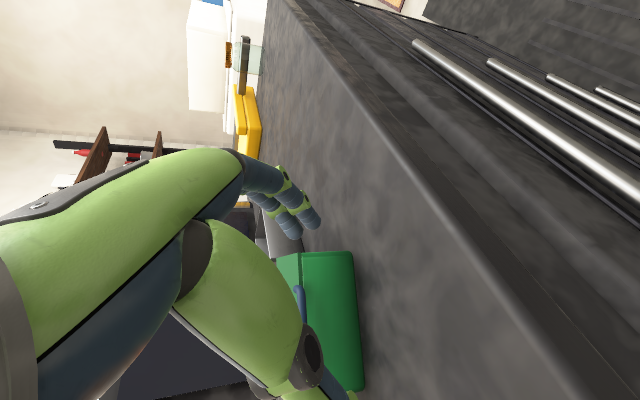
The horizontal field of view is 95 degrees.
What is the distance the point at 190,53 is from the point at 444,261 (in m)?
1.78

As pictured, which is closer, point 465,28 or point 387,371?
point 387,371

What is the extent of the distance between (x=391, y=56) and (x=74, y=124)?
405.0 cm

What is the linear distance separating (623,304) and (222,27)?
188.8 cm

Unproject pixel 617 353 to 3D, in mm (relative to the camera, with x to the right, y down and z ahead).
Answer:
(161, 83, 158)

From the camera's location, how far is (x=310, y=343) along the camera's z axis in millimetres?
105

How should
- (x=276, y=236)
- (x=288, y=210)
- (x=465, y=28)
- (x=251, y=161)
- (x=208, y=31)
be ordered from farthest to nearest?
(x=208, y=31)
(x=465, y=28)
(x=276, y=236)
(x=288, y=210)
(x=251, y=161)

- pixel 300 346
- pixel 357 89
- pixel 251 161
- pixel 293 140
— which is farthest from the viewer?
pixel 293 140

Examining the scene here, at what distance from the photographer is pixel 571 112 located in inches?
15.92

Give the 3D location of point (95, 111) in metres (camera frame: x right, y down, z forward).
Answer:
(-2.480, -0.977, 3.225)

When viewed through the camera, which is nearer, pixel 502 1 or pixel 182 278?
pixel 182 278

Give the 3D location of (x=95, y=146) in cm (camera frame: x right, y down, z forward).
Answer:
(-209.7, -50.0, 272.8)

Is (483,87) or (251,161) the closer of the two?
(251,161)

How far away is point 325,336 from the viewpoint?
0.29m

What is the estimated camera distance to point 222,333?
0.261ft

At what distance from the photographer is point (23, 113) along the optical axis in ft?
10.05

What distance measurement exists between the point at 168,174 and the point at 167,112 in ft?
12.83

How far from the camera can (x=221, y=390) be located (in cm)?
53.5

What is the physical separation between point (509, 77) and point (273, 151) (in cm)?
50.1

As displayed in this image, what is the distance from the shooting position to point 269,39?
79.4cm

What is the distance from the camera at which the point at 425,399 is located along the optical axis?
21.3 cm

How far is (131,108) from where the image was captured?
329.8 cm

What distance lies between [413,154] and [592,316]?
0.16 meters
